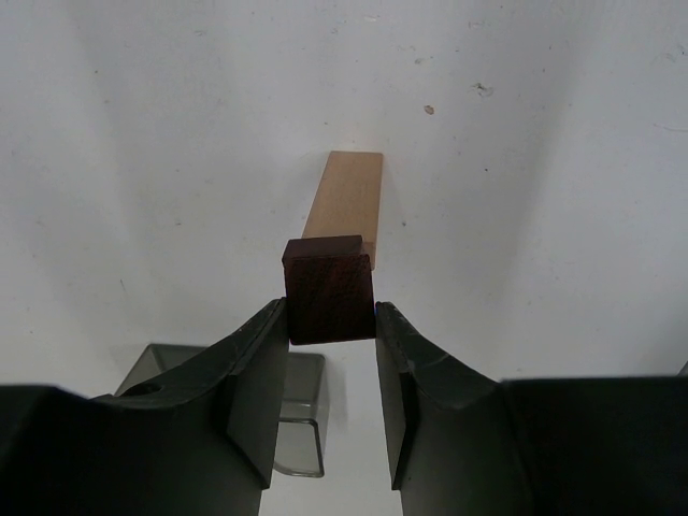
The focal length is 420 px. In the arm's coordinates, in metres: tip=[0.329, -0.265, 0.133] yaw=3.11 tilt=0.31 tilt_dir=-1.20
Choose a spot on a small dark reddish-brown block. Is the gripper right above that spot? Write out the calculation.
Small dark reddish-brown block: pixel (328, 278)
Spot straight below the gripper: (330, 309)
Gap right in the picture ≈ 0.000 m
Gap up in the picture ≈ 0.012 m
Picture right, in the arm's axes = (cos(yaw), sin(yaw)) = (cos(3.11), sin(3.11)) = (-1.000, 0.032)
Picture up, in the arm's axes = (-sin(yaw), cos(yaw)) = (-0.032, -1.000)
Move = gap right * picture right + gap up * picture up = 0.000 * (-1.000, 0.032) + 0.012 * (-0.032, -1.000) = (0.000, -0.012) m
Goal = tip + move = (0.329, -0.265) + (0.000, -0.012) = (0.329, -0.277) m
Distance to move = sqrt(0.000^2 + (-0.012)^2) = 0.012 m
Lined up (within 0.02 m)? 0.012 < 0.02, so yes
